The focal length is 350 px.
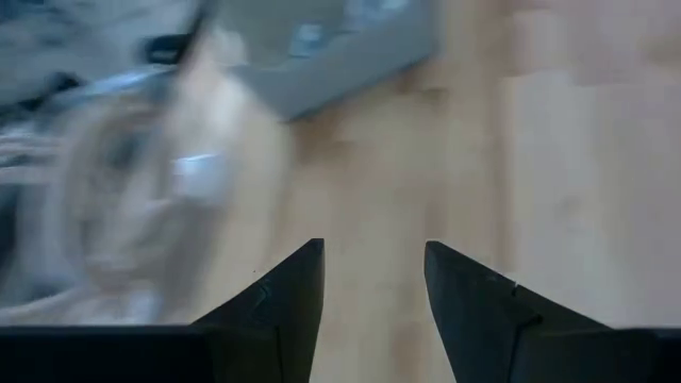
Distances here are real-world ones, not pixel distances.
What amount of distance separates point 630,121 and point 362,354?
21.7cm

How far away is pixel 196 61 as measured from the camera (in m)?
0.467

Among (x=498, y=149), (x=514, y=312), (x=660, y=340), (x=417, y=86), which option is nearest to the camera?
(x=660, y=340)

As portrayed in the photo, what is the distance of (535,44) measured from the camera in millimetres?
267

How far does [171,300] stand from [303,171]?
0.150 meters

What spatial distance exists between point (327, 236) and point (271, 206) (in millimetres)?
62

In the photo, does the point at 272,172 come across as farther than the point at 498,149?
Yes

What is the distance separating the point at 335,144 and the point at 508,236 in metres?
0.155

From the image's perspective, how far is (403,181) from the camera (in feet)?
0.824

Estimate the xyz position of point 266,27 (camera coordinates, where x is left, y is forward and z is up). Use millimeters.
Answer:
(84, 376, 185)

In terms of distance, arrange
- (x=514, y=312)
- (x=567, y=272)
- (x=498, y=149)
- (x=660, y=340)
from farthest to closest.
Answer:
1. (x=498, y=149)
2. (x=567, y=272)
3. (x=514, y=312)
4. (x=660, y=340)

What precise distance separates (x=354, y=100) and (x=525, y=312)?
0.895ft

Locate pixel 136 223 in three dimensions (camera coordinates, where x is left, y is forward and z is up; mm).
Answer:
(167, 277, -23)

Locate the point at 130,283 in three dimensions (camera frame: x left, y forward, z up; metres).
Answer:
(0.178, 0.286, -0.074)

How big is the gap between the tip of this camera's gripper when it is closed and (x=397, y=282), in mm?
115

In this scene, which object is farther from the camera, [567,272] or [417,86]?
[417,86]

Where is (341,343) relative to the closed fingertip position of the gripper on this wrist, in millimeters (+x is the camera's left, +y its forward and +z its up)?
(12, 100, -71)

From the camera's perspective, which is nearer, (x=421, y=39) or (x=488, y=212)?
(x=488, y=212)

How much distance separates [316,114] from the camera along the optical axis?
32.3 centimetres

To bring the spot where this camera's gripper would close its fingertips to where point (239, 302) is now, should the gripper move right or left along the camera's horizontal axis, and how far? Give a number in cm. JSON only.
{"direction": "left", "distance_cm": 3.0}

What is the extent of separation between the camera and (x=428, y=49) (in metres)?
0.302

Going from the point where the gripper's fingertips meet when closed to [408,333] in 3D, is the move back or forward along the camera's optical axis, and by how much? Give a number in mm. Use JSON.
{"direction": "forward", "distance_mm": 89}

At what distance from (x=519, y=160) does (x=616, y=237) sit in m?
0.070

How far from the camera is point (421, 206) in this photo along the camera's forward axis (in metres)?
0.235

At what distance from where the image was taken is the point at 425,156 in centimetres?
25.4

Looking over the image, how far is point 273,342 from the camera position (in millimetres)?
58

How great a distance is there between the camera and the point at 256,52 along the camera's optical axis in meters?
0.377
